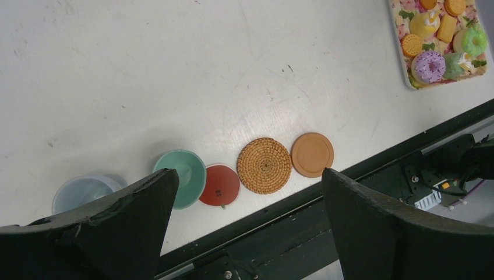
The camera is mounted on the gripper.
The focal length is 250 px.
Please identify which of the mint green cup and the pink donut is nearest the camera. the mint green cup
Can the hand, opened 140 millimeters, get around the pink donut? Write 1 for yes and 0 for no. 1
